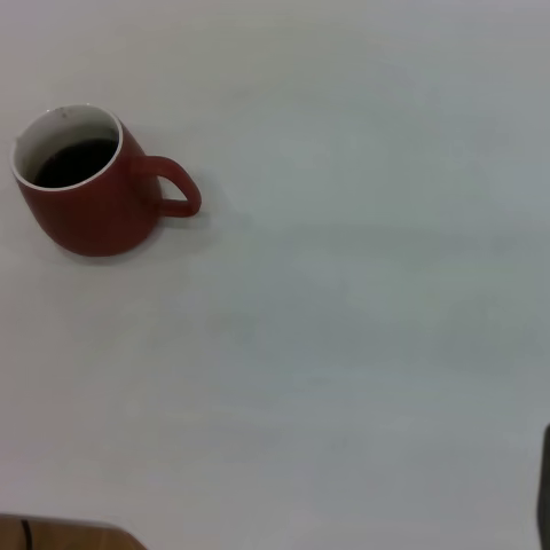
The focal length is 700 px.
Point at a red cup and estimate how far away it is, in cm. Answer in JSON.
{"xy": [93, 206], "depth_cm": 51.5}
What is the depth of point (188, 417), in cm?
50.4
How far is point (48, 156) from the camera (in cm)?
54.7
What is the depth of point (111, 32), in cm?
70.3
